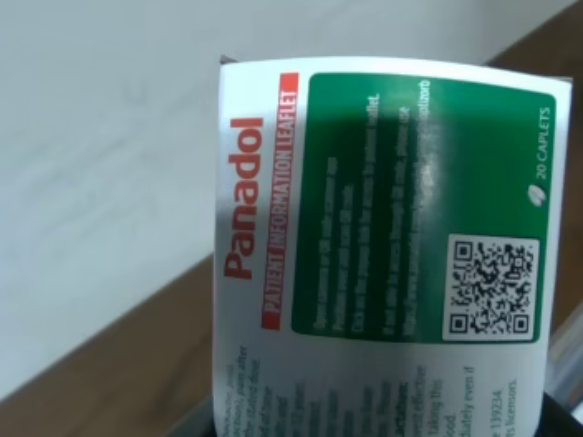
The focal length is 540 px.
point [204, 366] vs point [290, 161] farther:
point [204, 366]
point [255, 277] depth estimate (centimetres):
7.5
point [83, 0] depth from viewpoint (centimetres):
34.2
